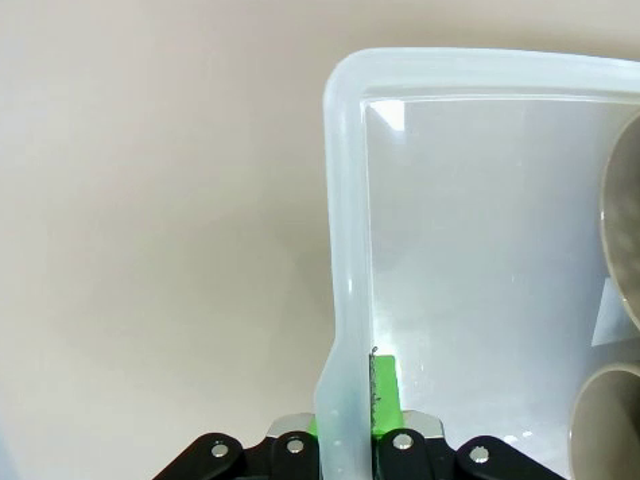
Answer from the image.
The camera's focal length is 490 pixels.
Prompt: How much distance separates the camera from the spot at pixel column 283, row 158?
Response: Approximately 248 millimeters

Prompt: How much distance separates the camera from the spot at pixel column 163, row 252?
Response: Approximately 282 millimeters

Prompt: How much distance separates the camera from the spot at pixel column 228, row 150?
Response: Approximately 254 millimeters

